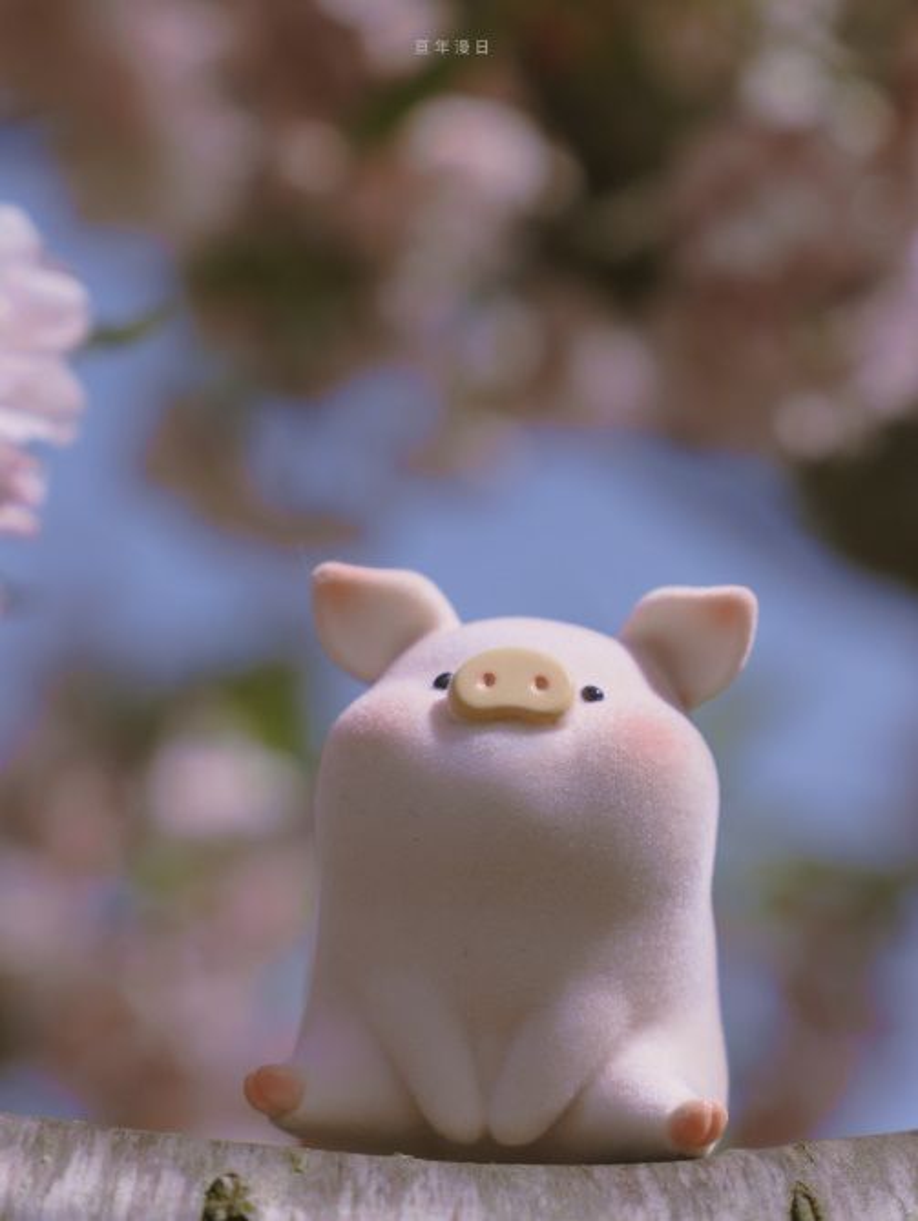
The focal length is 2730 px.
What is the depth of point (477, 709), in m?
0.319
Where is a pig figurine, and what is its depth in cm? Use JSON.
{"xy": [513, 882], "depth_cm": 31.5}
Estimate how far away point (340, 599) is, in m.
0.343
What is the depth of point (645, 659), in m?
0.338
